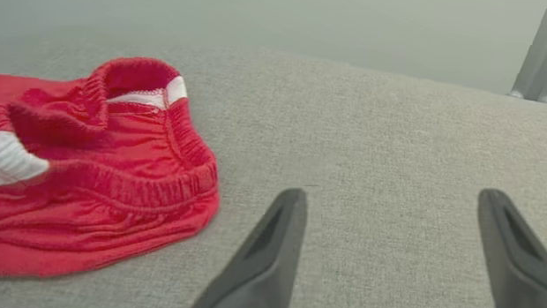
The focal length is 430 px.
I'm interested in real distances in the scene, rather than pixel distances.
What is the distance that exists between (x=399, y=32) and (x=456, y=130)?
0.392 meters

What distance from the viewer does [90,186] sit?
0.234 meters

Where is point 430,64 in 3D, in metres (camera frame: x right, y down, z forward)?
(0.263, -0.153, 0.699)

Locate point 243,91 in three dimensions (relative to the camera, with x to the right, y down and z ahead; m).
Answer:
(-0.022, -0.049, 0.357)

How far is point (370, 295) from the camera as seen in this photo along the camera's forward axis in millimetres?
209

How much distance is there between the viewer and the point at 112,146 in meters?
0.287

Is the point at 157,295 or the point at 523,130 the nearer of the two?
the point at 157,295

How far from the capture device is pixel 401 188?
0.270 meters

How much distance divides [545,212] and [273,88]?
9.03 inches

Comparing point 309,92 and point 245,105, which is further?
point 309,92

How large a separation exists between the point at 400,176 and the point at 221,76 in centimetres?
17.8

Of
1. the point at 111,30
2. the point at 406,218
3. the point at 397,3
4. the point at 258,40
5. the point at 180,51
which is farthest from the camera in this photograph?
the point at 258,40

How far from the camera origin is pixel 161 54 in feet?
1.339

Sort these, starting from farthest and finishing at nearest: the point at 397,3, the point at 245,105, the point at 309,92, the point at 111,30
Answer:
the point at 397,3, the point at 111,30, the point at 309,92, the point at 245,105

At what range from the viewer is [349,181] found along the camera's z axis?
274mm

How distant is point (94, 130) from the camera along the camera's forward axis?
27.0cm

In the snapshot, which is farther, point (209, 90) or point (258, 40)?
point (258, 40)

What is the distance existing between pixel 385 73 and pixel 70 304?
1.083 feet

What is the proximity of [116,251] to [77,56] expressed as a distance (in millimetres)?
233

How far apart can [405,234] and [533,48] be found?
22.80 inches

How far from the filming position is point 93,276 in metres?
0.219

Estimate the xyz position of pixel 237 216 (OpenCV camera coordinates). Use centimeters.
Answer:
(-1.9, 3.5, 24.9)

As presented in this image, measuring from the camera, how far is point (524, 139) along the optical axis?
1.078 ft
